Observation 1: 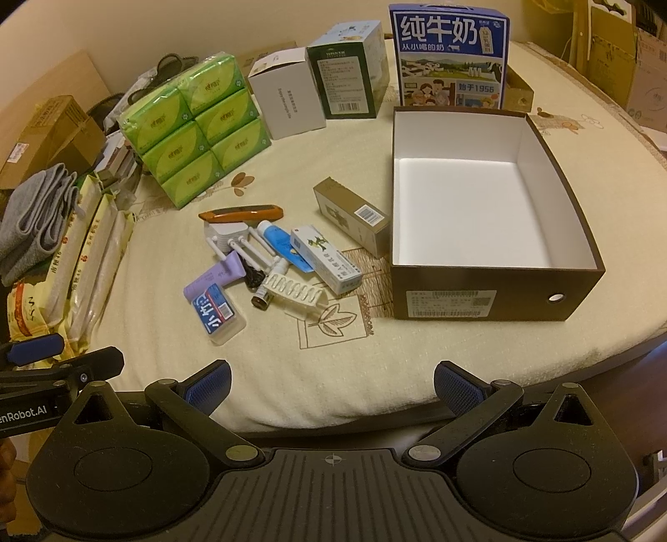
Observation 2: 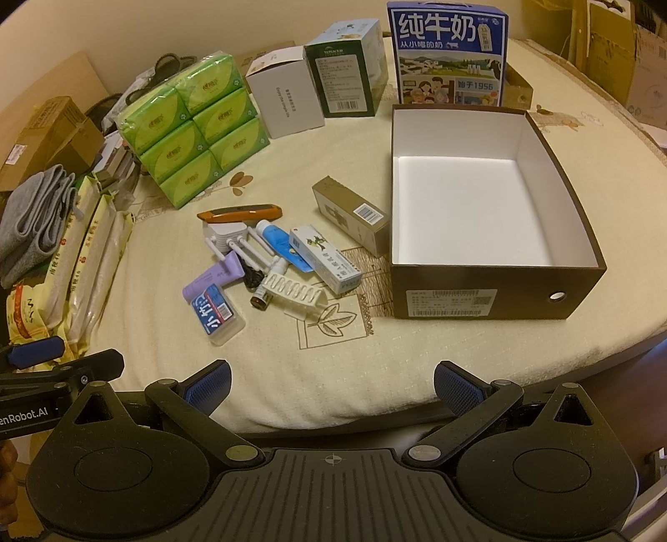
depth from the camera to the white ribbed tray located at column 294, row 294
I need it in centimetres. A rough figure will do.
about 40 cm
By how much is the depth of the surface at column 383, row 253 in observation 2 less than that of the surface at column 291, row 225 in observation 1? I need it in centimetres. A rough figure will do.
8 cm
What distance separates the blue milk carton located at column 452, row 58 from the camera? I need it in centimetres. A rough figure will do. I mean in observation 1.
about 45 cm
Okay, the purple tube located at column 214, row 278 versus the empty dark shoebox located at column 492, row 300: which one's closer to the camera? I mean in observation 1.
the empty dark shoebox
